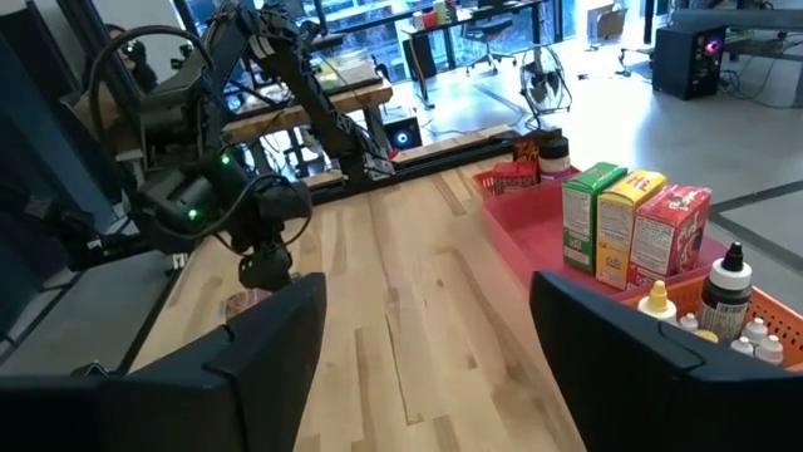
[request] For the longest reach from an image edge to the small red-ended carton at 673,215, should the arm enter from the right or left edge?
[reply] left
[request] Should the operator aim the camera further left or right to push the green box at 597,177 out of the frame sooner?
[reply] left
